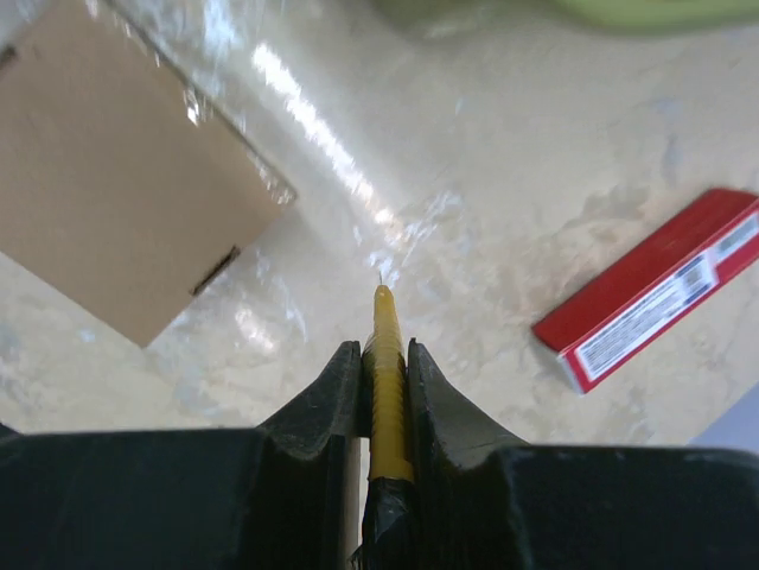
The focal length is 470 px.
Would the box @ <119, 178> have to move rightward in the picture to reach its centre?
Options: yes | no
yes

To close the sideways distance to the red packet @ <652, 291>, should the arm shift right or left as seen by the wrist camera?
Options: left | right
right

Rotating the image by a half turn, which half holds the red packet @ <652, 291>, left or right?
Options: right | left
left

